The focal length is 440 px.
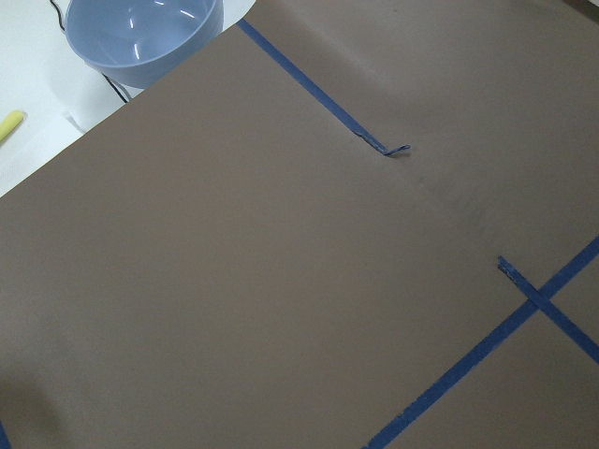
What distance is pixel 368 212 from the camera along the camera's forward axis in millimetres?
373

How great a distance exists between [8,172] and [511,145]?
1.967 ft

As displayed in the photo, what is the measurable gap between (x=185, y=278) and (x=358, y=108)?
223 millimetres

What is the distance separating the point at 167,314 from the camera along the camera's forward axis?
37.3 centimetres

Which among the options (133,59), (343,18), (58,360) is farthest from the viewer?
(133,59)

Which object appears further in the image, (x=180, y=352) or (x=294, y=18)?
(x=294, y=18)

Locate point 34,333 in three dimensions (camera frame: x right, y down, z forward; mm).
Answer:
(-238, 95, 388)

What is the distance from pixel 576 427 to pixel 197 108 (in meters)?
0.417

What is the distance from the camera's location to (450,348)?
1.066 feet

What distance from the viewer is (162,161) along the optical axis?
42.9cm

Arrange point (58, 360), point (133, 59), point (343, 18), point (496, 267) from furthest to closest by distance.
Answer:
1. point (133, 59)
2. point (343, 18)
3. point (58, 360)
4. point (496, 267)

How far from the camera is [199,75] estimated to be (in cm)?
45.7

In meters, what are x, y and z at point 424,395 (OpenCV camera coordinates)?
(0.091, 0.123, 0.317)

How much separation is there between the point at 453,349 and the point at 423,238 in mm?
89

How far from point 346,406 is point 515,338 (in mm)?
134

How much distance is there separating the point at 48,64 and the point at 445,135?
576 millimetres

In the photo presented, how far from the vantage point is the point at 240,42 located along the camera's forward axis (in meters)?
0.463

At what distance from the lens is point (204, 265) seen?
0.383 m

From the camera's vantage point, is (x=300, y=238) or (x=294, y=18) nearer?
(x=300, y=238)

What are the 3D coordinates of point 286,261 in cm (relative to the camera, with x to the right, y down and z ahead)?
(-1.1, 2.9, 37.1)

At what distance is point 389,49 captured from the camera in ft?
1.403

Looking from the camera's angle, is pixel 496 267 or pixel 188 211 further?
pixel 188 211

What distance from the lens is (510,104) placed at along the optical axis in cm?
38.5
